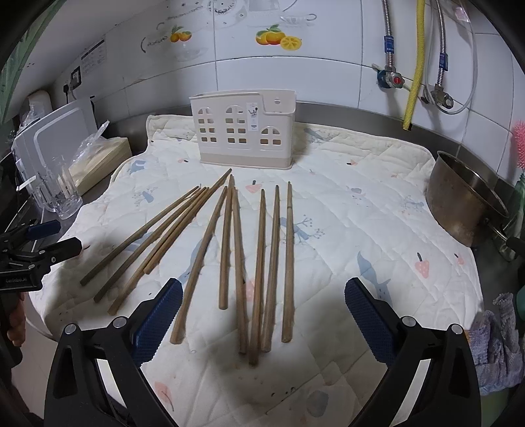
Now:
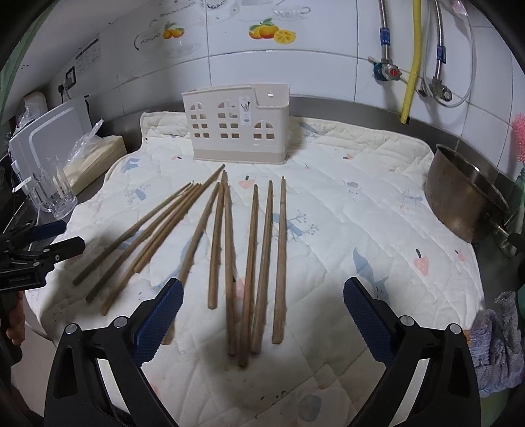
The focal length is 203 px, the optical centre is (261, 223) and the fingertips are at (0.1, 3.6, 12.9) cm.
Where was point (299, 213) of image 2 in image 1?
[306, 217]
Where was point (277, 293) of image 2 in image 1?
[286, 294]
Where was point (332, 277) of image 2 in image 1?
[338, 279]
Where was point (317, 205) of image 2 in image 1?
[322, 210]
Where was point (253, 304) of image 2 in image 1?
[262, 304]
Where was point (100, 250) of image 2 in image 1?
[107, 251]
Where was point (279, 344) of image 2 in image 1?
[288, 342]
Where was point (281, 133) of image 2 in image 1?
[287, 139]
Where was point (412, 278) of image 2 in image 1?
[413, 280]
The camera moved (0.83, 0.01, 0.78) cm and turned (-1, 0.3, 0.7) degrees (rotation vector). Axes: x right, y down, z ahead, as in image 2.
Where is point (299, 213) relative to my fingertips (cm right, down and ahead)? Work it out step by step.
Same point in image 1: (306, 217)
Lens distortion: small
Corrected for the turn = (306, 217) rotated by (1, -0.3, -0.7) degrees = (305, 213)
Shift in x = 305 - 299 = 6 px, too small to triangulate
Estimated depth ≈ 25.2 cm
Right of the camera = (x - centre x) × depth / focal length = (299 - 261) × 25.2 / 203 = 4.7 cm
Down from the camera = (y - centre y) × depth / focal length = (213 - 223) × 25.2 / 203 = -1.2 cm
Offset = (right, down, depth) - fingertips = (4.7, -1.2, 25.2) - (0.1, 3.6, 12.9) = (4.6, -4.8, 12.3) cm
If I closed now, would that point be between the fingertips? no
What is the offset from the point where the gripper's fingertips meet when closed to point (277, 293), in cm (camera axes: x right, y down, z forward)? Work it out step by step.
Same point in image 1: (286, 294)
Lens distortion: small
Corrected for the turn = (286, 294) rotated by (1, -0.3, -0.7) degrees = (286, 290)
Shift in x = 286 - 277 = 9 px, too small to triangulate
Estimated depth ≈ 17.3 cm
Right of the camera ≈ 1.4 cm
Down from the camera ≈ 6.3 cm
Offset = (right, down, depth) - fingertips = (1.4, 6.3, 17.3) - (0.1, 3.6, 12.9) = (1.3, 2.7, 4.4) cm
If I closed now, would that point be between the fingertips? no
